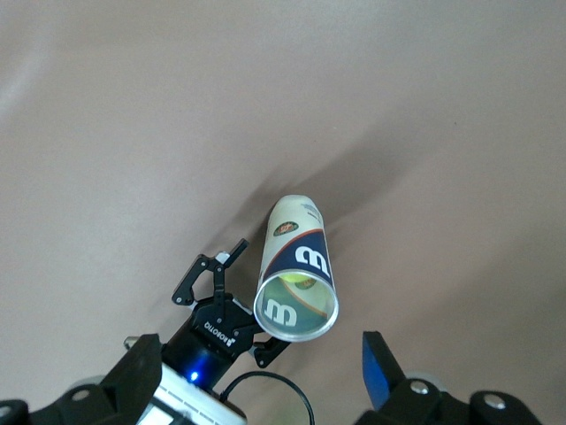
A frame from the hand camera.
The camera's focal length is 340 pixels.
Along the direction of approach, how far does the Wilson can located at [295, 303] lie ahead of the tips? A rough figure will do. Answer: I'd say 15 cm.
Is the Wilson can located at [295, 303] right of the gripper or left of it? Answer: right
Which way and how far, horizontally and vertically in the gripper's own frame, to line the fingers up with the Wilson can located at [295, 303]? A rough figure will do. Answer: The gripper should go 2 cm to the right and 4 cm down.
